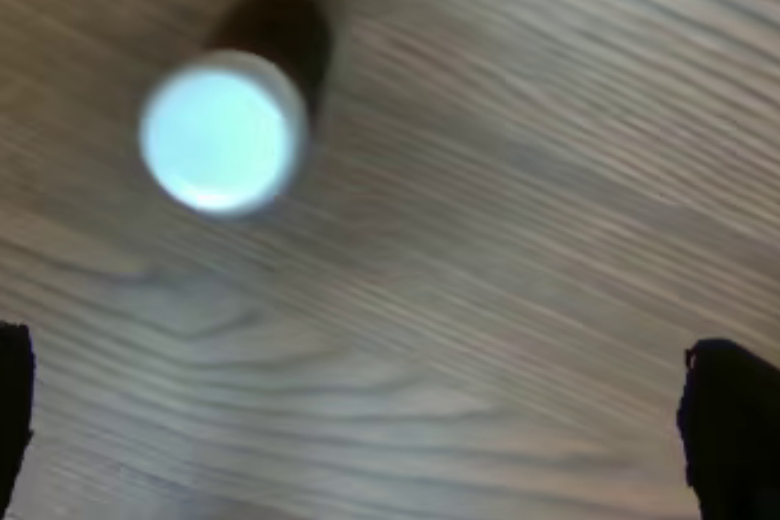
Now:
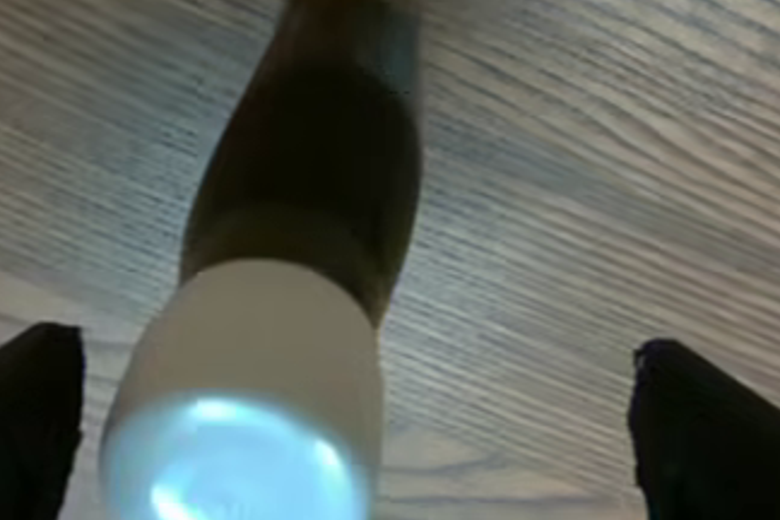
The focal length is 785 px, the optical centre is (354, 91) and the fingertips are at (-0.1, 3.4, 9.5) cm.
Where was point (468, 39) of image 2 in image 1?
[383, 22]
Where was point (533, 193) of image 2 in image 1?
[431, 138]
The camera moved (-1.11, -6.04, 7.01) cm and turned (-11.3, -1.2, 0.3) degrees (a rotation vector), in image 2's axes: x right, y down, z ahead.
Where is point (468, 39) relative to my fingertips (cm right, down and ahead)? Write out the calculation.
In image 1: (383, 22)
Lens distortion: small
Corrected for the turn = (383, 22) rotated by (11.3, 1.2, -0.3) degrees = (400, -139)
Disparity in y = -139 - 39 = -178 px
Pixels from centre = -139 - 91 = -230 px
Depth = (focal length × move down - pixels from centre × move ahead) / disparity = (785 × (-6.04) - (-230) × 7.01) / (-178) = (-4741.4 - (-1612.3)) / (-178) = -3129.1 / (-178) = 17.6 cm
Right of the camera = (x - centre x) × depth / focal length = (468 - 354) × 17.6 / 785 = 2.6 cm
Down from the camera = (y - centre y) × depth / focal length = (39 - 91) × 17.6 / 785 = -1.2 cm
Offset = (right, down, depth) - fingertips = (2.6, -1.2, 17.6) - (-0.1, 3.4, 9.5) = (2.7, -4.6, 8.1) cm
Between the fingers? no
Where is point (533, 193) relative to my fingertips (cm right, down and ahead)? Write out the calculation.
In image 1: (431, 138)
Lens distortion: small
Corrected for the turn = (431, 138) rotated by (11.3, 1.2, -0.3) degrees = (448, -18)
Disparity in y = -18 - 193 = -211 px
Pixels from centre = -18 - 91 = -109 px
Depth = (focal length × move down - pixels from centre × move ahead) / disparity = (785 × (-6.04) - (-109) × 7.01) / (-211) = (-4741.4 - (-764.09)) / (-211) = -3977.31 / (-211) = 18.8 cm
Right of the camera = (x - centre x) × depth / focal length = (533 - 354) × 18.8 / 785 = 4.3 cm
Down from the camera = (y - centre y) × depth / focal length = (193 - 91) × 18.8 / 785 = 2.4 cm
Offset = (right, down, depth) - fingertips = (4.3, 2.4, 18.8) - (-0.1, 3.4, 9.5) = (4.4, -1.0, 9.3) cm
Between the fingers? no
